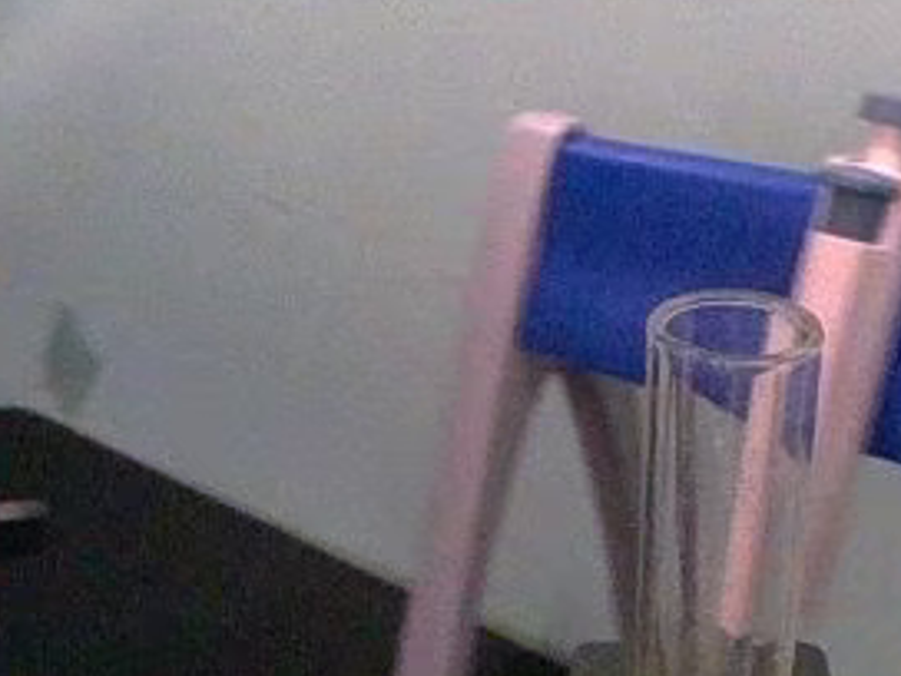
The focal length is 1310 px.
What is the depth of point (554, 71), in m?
0.538
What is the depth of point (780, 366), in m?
0.118
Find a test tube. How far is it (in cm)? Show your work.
Pixel: (746, 608)
Opposite edges: (638, 614), (794, 624)
Size in pixels = √((794 - 638)² + (624 - 614)²) = 156 px
True size ≈ 1.6 cm
Distance from the camera = focal length × true size / size in pixels = 1310 × 1.6 / 156 = 13.4 cm
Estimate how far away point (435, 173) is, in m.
0.595
